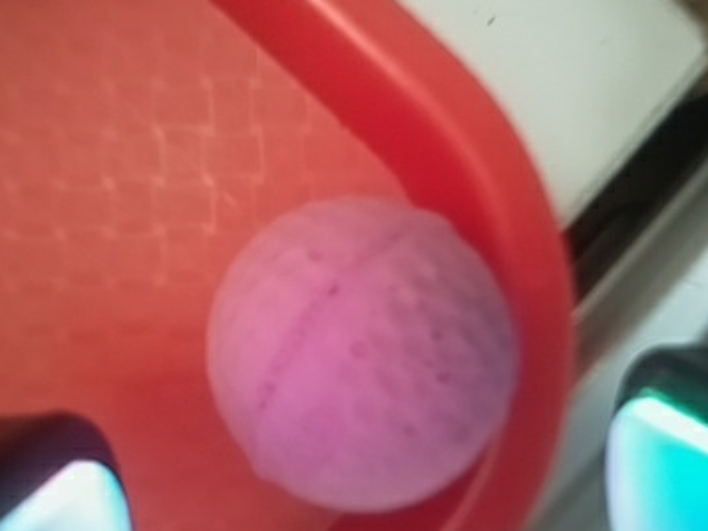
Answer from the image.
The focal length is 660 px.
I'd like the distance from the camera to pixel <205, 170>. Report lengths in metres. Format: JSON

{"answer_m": 0.113}

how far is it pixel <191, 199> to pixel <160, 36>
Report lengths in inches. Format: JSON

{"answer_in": 1.1}

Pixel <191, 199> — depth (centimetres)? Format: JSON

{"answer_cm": 11.3}

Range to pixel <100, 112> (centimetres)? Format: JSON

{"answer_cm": 11.2}

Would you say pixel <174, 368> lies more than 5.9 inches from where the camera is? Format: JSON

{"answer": false}

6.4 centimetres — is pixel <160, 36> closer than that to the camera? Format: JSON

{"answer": false}

